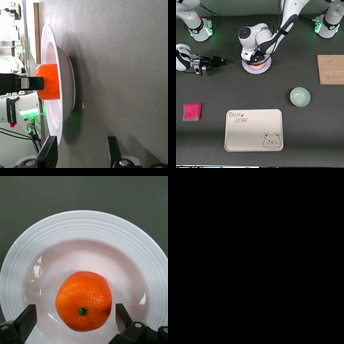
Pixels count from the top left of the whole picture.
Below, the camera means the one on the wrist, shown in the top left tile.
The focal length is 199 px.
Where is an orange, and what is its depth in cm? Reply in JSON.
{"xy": [50, 82], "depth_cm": 33.1}
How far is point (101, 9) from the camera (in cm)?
20.9
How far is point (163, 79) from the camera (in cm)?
12.8
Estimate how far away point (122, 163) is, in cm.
11.5
